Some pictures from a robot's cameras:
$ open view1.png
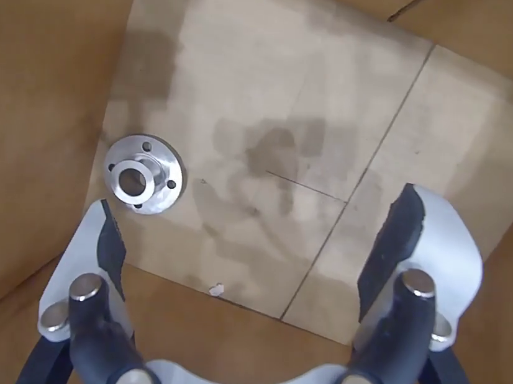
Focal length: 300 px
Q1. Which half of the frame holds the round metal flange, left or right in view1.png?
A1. left

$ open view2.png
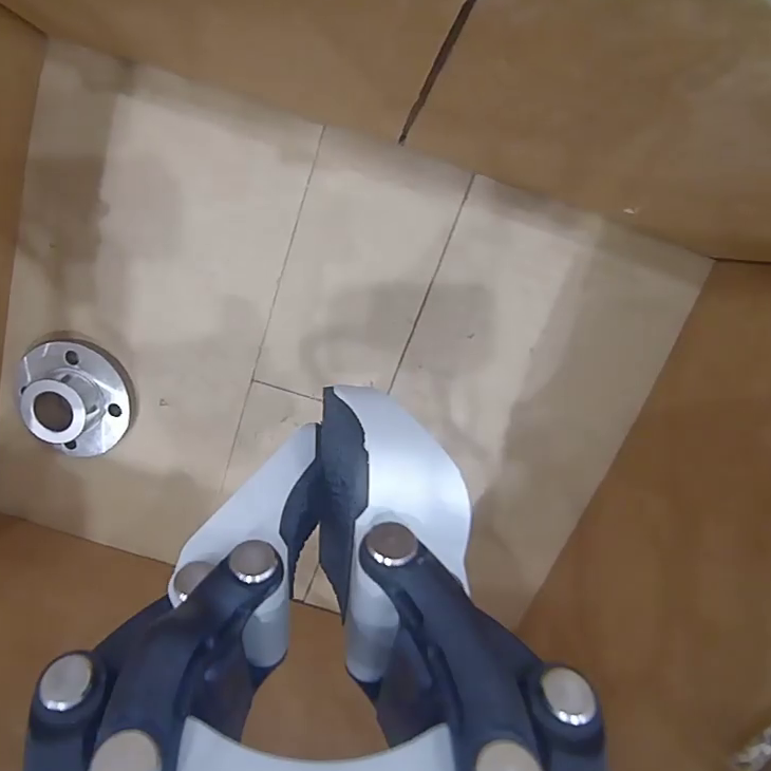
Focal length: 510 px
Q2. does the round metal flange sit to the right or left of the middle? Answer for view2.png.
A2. left

